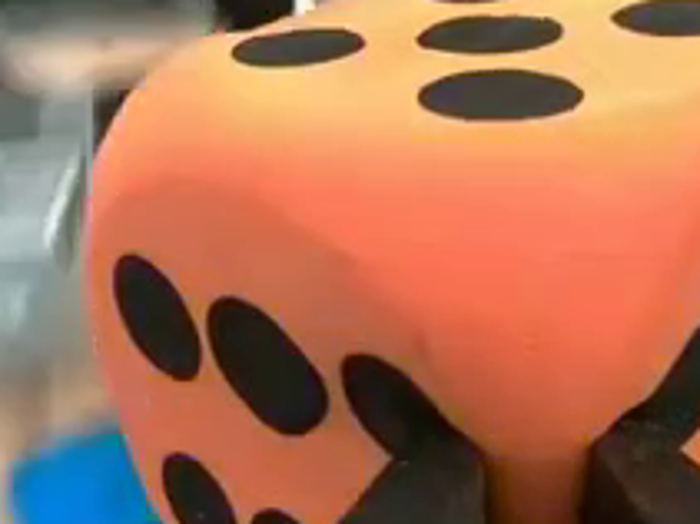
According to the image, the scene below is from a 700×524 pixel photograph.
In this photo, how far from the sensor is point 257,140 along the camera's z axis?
4.19 inches

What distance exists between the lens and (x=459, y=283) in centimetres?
9.2

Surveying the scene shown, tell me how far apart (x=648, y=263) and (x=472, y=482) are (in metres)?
0.025

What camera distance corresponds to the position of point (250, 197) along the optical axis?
0.105 m

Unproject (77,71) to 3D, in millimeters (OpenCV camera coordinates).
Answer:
(-220, -156, 889)

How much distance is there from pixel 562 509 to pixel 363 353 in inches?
0.91

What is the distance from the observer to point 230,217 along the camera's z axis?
10.8cm

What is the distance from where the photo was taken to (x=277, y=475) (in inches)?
4.75

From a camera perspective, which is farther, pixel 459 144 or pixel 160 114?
pixel 160 114

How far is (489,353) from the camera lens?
9.1 centimetres

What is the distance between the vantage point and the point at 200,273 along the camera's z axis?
115mm

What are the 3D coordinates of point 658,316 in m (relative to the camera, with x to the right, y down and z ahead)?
(0.027, 0.005, 0.093)

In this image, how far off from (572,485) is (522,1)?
7.0 cm

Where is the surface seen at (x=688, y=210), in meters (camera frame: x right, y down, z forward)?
(0.031, -0.005, 0.094)

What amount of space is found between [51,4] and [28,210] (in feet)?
6.854

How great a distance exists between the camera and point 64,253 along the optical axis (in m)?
0.623

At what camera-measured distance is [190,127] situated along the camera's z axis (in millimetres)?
113

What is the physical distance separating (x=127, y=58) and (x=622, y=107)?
0.842m

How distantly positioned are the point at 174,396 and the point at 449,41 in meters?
0.053
